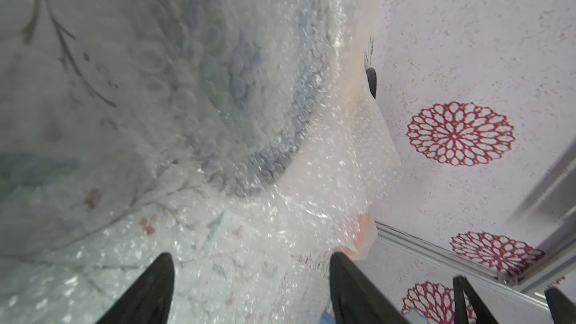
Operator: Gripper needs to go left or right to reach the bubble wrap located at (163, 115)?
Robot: left
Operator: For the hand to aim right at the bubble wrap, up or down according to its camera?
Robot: up
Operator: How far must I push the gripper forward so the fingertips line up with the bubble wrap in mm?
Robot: approx. 38 mm
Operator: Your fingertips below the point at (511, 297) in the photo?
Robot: no
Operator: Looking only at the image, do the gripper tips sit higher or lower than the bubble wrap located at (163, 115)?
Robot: lower
